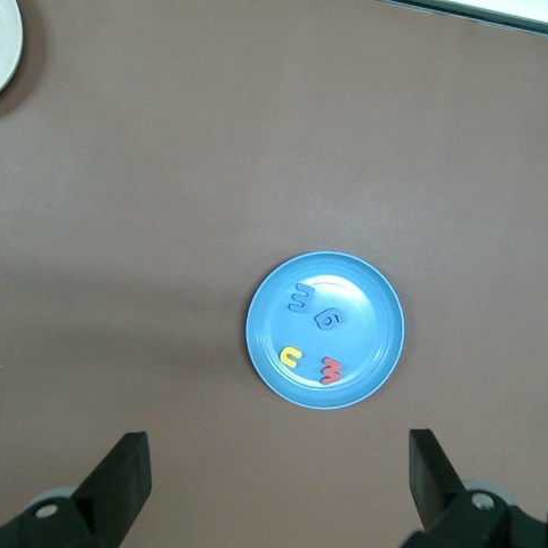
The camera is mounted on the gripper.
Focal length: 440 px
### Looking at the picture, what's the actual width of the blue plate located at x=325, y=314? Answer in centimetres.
about 19.6 centimetres

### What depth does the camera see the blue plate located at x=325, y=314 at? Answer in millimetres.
about 562 millimetres

